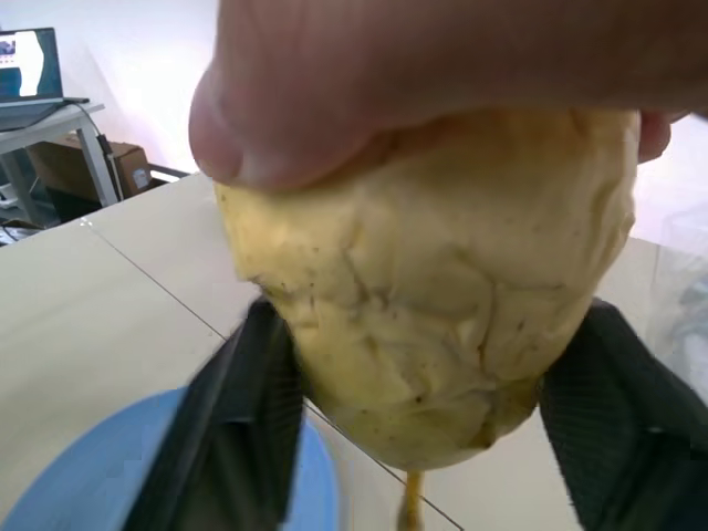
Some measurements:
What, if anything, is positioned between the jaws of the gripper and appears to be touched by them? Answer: A wrinkled, pale yellow object
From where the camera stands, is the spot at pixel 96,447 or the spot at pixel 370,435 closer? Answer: The spot at pixel 370,435
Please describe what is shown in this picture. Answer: A human hand holds a wrinkled, pale yellow object between two dark gripper jaws above a light surface with a round blue item, while a laptop on a white table and a cardboard box are visible in the background.
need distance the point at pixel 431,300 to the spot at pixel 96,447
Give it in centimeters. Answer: 33 centimeters
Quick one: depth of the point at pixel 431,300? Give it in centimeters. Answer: 6 centimeters
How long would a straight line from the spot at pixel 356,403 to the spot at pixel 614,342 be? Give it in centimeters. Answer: 4 centimeters
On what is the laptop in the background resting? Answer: A white table
